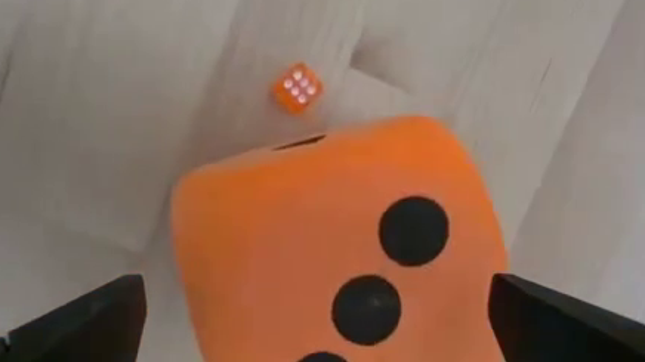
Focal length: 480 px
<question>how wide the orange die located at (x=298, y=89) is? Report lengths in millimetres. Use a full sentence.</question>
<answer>Side to side, the width of the orange die located at (x=298, y=89) is about 16 mm.</answer>
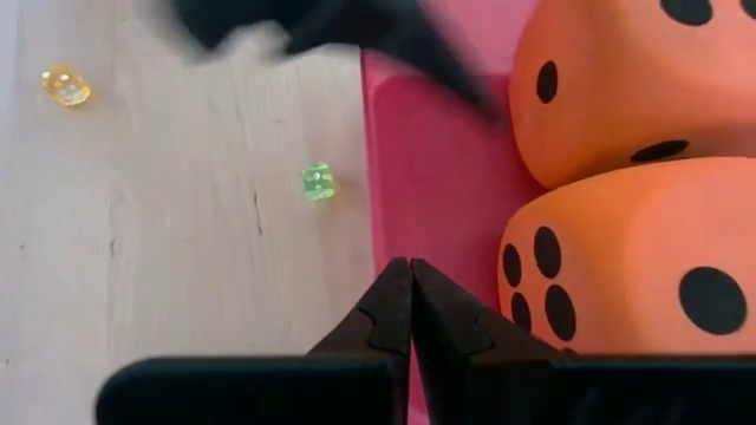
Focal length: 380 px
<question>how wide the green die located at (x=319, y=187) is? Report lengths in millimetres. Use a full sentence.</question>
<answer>Side to side, the width of the green die located at (x=319, y=187) is about 14 mm.</answer>
